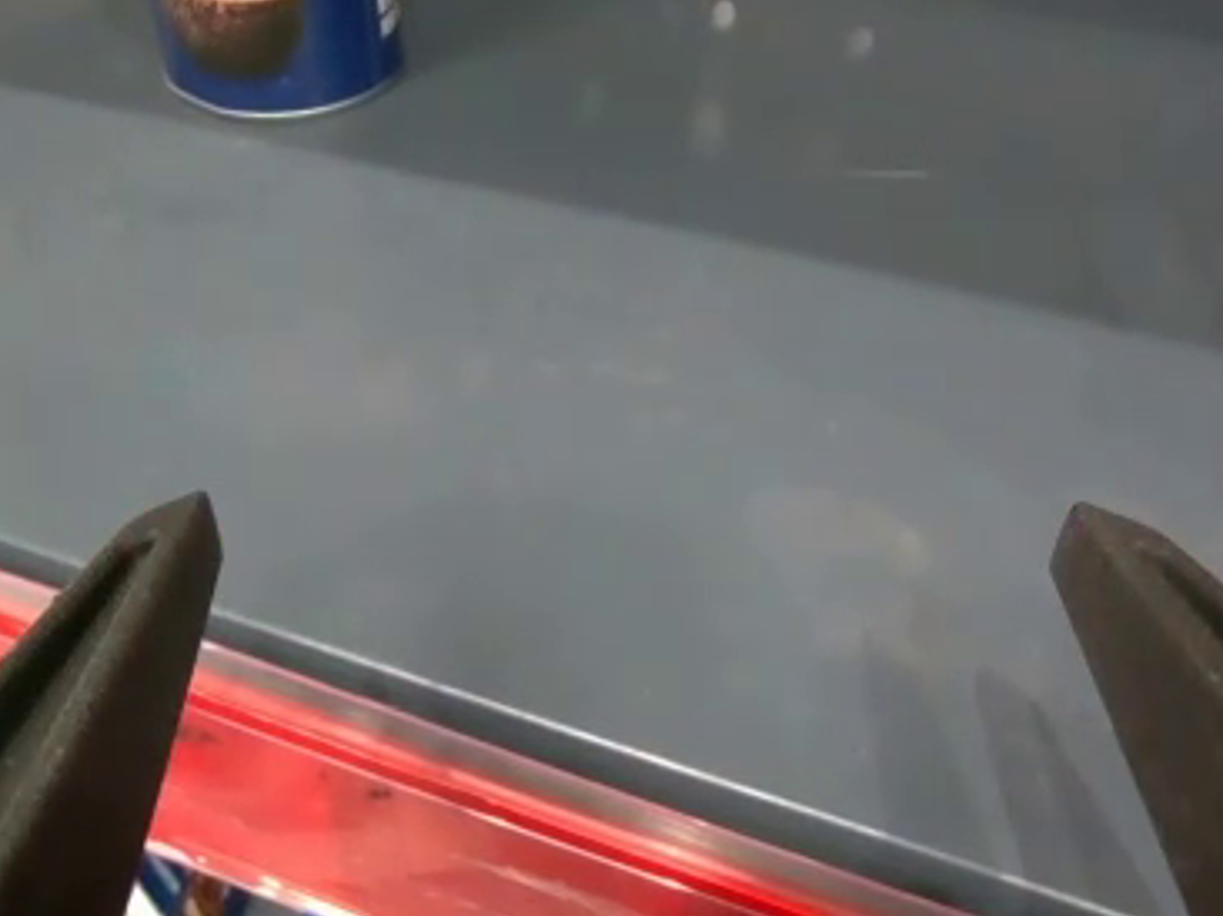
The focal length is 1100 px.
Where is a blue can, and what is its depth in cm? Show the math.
Pixel: (279, 35)
Endpoints: (162, 41), (399, 41)
Apparent size = 399 − 162 = 237 px
Physical size ≈ 5.7 cm
Distance from the camera = focal length × physical size ÷ apparent size = 1100 × 5.7 ÷ 237 = 26.5 cm
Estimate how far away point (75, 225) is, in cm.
24.0
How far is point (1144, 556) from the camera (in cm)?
11.1
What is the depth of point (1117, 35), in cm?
30.0
